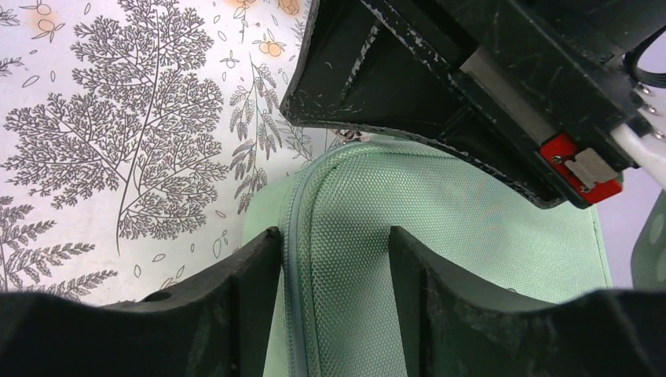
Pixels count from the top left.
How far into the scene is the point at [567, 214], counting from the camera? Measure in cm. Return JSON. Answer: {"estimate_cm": 23.1}
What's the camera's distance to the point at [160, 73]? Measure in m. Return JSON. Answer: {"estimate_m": 0.206}
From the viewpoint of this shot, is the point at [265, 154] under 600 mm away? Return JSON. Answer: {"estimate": true}
